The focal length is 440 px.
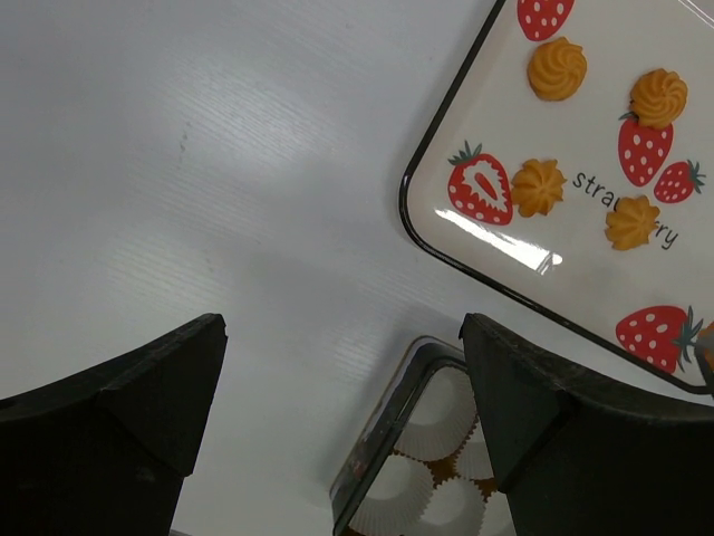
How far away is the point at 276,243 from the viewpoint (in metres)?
0.316

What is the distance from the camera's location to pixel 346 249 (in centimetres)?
32.4

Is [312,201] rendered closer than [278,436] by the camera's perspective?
Yes

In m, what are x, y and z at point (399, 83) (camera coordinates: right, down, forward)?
(0.028, -0.133, 0.302)

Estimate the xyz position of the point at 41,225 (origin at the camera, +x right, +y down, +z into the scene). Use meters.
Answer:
(-0.216, -0.033, 0.293)

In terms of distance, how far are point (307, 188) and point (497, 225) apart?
5.74 inches

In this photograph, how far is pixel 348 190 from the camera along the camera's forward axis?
31.5 centimetres

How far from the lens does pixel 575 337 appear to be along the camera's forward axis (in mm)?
367

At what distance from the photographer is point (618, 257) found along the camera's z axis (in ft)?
1.157

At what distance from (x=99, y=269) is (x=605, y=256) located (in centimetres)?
38.4

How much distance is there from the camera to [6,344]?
12.10 inches

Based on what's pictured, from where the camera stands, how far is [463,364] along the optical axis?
31.0 cm

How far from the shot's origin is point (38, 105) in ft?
0.908

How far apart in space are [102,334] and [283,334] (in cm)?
13.1

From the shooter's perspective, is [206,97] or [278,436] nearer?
[206,97]

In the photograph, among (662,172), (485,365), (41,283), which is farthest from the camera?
(662,172)

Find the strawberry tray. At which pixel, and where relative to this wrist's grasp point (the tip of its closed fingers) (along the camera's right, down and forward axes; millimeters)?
(404, 213), offset (37, -59, 157)

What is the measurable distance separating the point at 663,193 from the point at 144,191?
39.3cm
